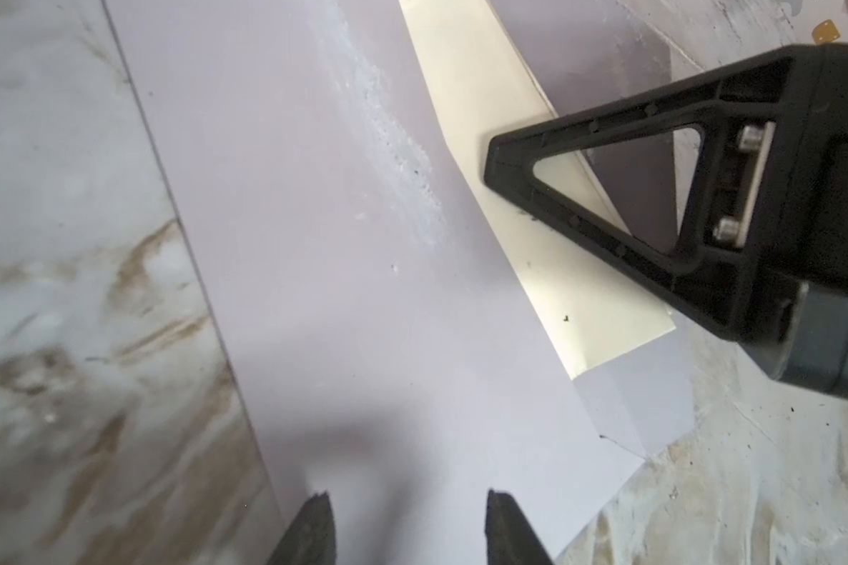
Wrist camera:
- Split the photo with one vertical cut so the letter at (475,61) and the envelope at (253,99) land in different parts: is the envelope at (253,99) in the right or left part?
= left
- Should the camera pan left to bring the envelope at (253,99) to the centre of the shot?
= yes
